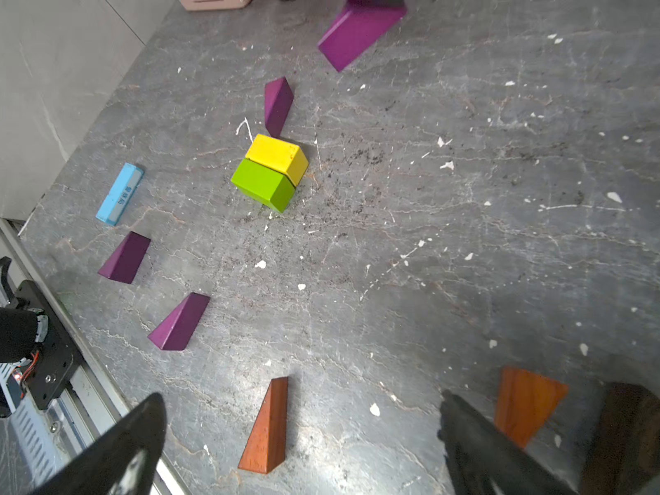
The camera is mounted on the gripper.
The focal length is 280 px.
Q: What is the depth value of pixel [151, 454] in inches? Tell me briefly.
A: Pixel [151, 454] appears at a camera distance of 3.2 inches.
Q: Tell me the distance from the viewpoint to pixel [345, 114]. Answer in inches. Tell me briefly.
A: The depth at pixel [345, 114] is 12.3 inches.
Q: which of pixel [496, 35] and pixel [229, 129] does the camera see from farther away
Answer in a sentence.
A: Between pixel [496, 35] and pixel [229, 129], the object deeper in the scene is pixel [229, 129].
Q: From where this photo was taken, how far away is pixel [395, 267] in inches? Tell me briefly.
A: Measured from the camera, pixel [395, 267] is 9.7 inches away.
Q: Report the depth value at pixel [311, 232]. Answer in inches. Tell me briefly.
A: The distance from the camera to pixel [311, 232] is 11.0 inches.
